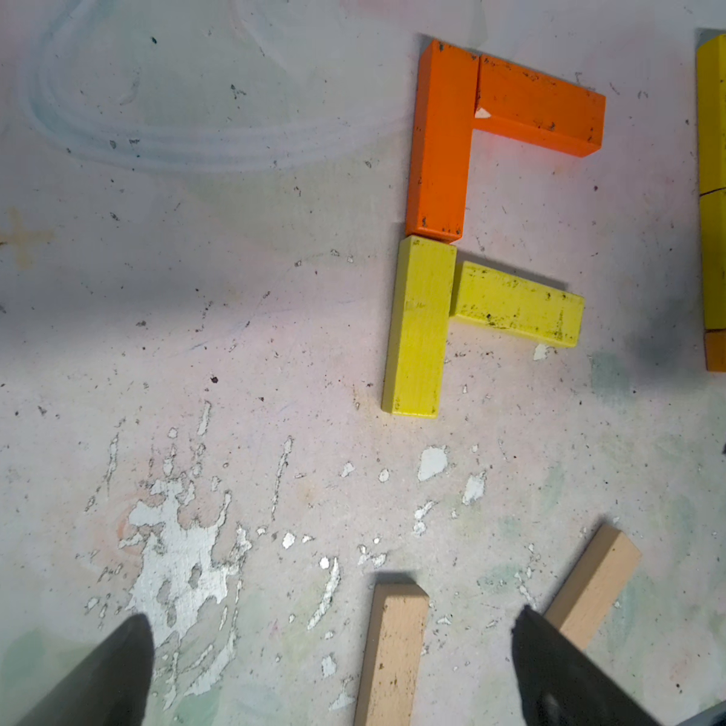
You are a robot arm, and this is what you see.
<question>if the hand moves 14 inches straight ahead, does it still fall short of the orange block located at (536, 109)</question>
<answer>no</answer>
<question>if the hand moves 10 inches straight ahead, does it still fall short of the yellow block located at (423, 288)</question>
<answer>no</answer>
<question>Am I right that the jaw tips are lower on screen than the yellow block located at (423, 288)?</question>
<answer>yes</answer>
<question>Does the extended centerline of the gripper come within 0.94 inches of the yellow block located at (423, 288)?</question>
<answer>no</answer>
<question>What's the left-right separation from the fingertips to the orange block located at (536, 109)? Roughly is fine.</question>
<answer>5 inches to the right</answer>
